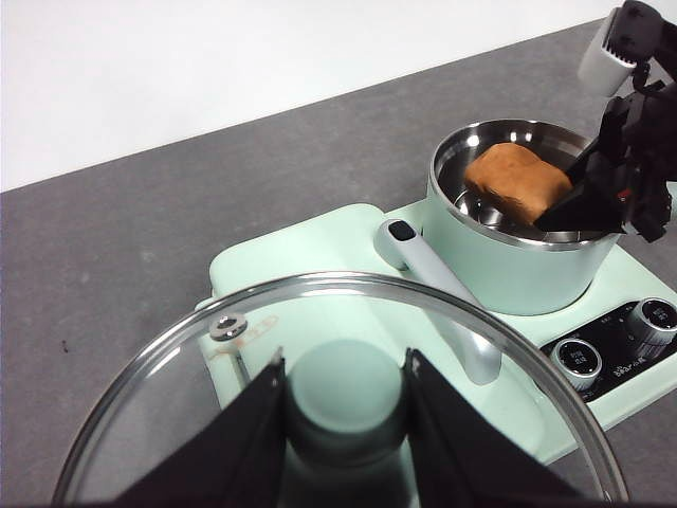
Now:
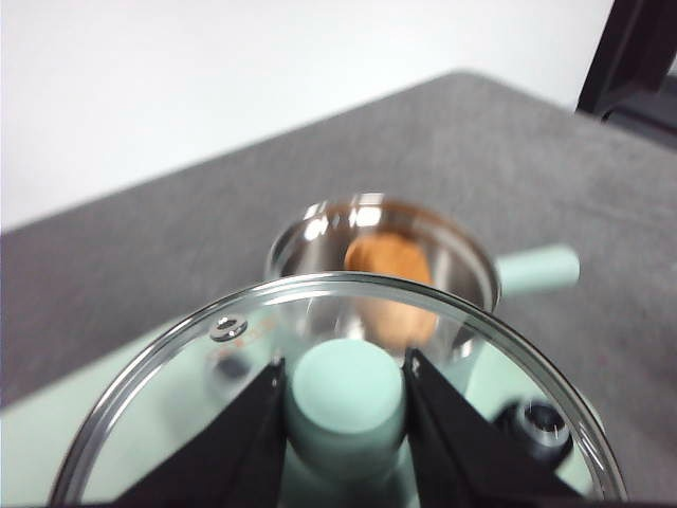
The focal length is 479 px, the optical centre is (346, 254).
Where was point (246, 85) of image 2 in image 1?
[409, 17]
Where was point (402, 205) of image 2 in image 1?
[553, 125]
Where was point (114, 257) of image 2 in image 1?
[290, 161]
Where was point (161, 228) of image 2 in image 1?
[326, 141]
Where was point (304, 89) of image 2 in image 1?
[460, 23]
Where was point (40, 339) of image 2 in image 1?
[238, 215]
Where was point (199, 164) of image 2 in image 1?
[358, 91]
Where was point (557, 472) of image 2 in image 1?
[664, 361]
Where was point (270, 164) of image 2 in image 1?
[420, 94]
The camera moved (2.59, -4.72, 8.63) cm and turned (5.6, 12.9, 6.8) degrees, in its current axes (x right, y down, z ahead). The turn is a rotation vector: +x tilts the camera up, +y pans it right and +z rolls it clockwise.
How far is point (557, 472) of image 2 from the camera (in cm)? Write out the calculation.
Same point in image 1: (664, 361)
Lens distortion: small
With the camera's turn undone = (664, 361) rotated by (-5.6, -12.9, -6.8) degrees = (543, 367)
Parallax in y = 367 - 472 = -105 px
Pixels from centre = 367 - 254 = 113 px
Depth = (focal length * move down - pixels from centre * move ahead) / parallax = (479 * (-4.72) - 113 * 8.63) / (-105) = (-2260.88 - 975.19) / (-105) = -3236.07 / (-105) = 30.8 cm
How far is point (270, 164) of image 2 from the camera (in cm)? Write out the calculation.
Same point in image 1: (420, 94)
Lens distortion: small
With the camera's turn undone = (420, 94) rotated by (-5.6, -12.9, -6.8) degrees = (295, 144)
Parallax in x = 295 - 270 = 25 px
Pixels from centre = 295 - 346 = -51 px
Depth = (focal length * move right - pixels from centre * move ahead) / parallax = (479 * 2.59 - (-51) * 8.63) / 25 = (1240.61 - (-440.13)) / 25 = 1680.74 / 25 = 67.2 cm
